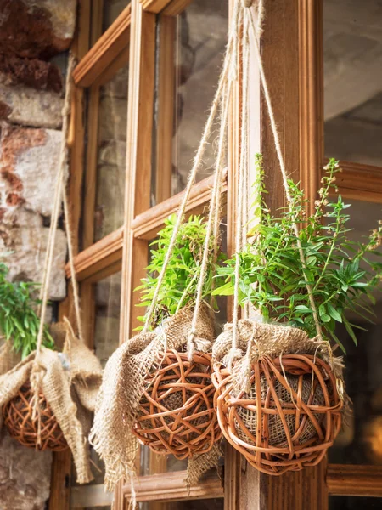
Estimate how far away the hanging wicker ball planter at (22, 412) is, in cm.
254.3
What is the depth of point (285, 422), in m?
1.64
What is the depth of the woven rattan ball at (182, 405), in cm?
181.6
